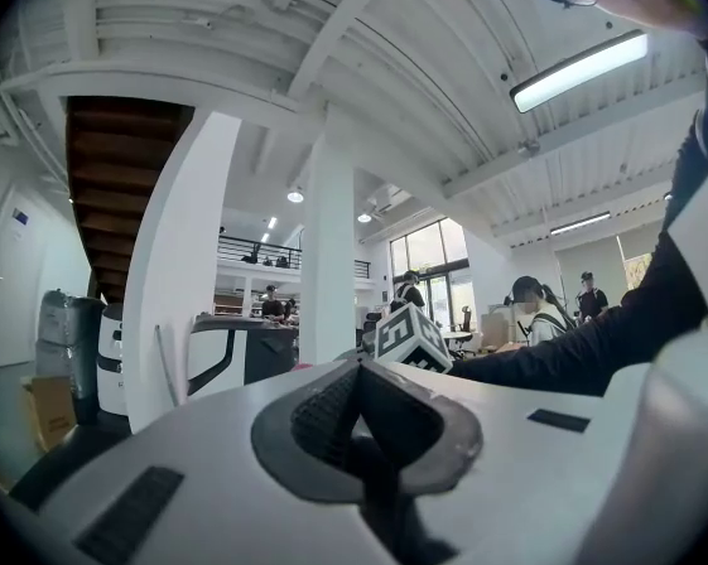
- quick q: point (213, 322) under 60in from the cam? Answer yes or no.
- Yes
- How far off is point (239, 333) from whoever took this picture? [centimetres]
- 103.5cm
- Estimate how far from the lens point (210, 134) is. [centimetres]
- 95.8cm
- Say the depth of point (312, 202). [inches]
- 41.3in
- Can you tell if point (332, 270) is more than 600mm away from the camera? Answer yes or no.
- Yes
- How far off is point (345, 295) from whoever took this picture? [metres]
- 0.943m
